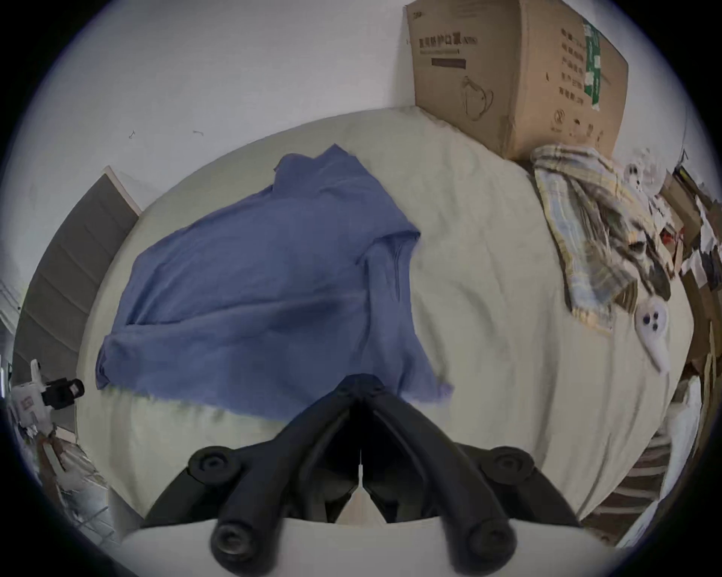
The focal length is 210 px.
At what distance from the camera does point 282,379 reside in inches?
6.91

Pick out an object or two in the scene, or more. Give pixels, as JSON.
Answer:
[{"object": "checked cloth", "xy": [593, 234]}]

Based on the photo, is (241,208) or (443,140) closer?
(241,208)

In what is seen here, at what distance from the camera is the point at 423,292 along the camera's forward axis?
0.204m

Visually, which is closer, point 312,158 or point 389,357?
point 389,357

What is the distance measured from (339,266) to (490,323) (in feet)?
0.551

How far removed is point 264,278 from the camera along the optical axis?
9.60 inches

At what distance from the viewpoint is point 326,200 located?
1.013ft

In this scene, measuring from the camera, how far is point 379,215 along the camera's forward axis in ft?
0.889

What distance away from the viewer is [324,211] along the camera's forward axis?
29.4 centimetres

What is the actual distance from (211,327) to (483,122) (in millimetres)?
679

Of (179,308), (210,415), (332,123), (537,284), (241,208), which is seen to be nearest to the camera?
(210,415)

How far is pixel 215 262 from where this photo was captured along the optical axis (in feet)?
0.926

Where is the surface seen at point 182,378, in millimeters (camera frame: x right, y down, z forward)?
(-218, 109, 187)

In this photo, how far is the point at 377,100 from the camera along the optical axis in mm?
650

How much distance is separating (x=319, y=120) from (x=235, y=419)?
94.0 centimetres

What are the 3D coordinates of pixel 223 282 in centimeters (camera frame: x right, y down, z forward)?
(-19.0, -0.9, 25.5)

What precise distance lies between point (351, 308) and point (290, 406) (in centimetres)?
10.8
